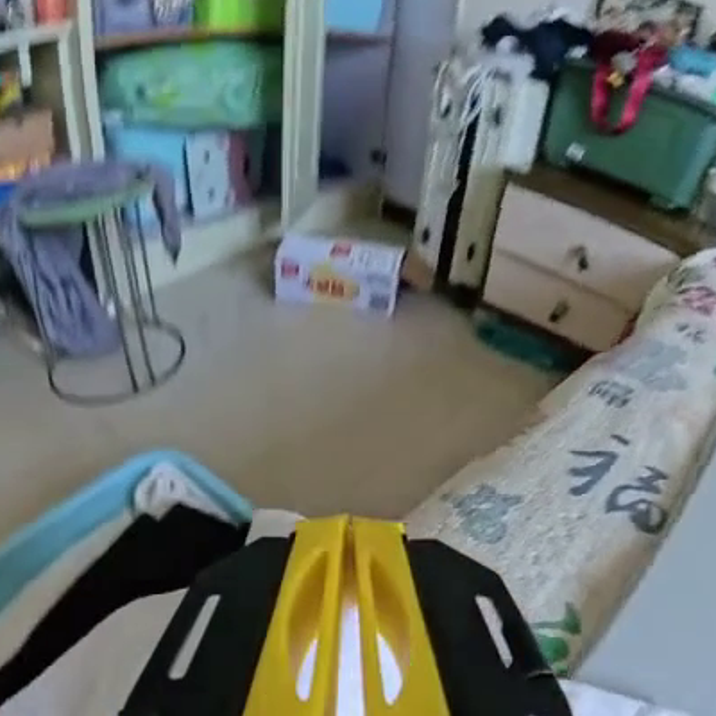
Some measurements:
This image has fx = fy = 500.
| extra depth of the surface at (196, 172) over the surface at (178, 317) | 0.44 meters |
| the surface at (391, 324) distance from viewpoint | 2.67 meters |
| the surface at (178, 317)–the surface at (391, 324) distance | 1.11 meters |
